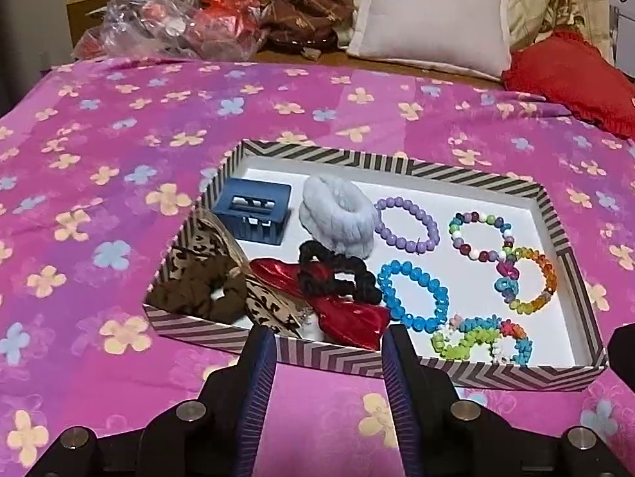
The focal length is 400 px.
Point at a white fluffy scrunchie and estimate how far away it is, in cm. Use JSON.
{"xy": [338, 216], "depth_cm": 30.3}
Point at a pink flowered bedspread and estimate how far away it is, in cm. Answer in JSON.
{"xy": [10, 332], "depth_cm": 24.7}
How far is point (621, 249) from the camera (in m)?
0.366
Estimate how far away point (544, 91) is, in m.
0.709
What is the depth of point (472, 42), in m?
0.829
